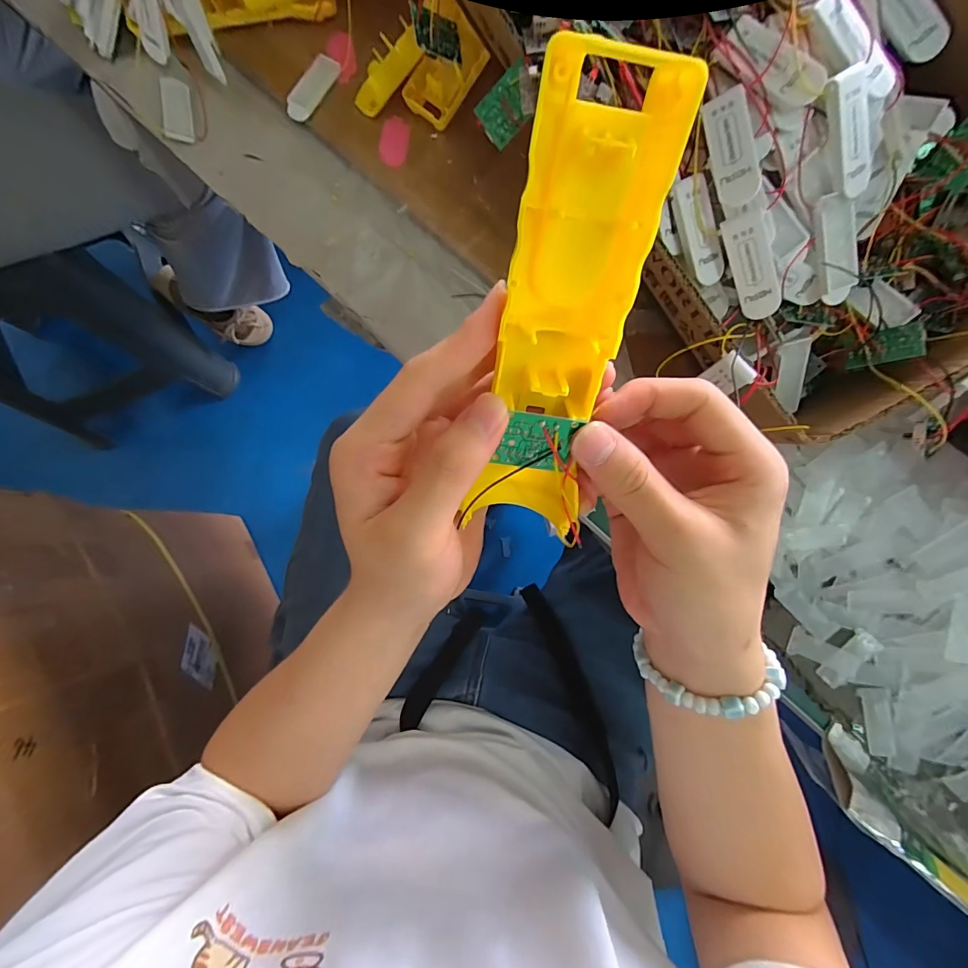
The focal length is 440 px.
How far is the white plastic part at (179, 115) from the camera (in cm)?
36.3
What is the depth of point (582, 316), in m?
0.146
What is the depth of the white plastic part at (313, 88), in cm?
36.0
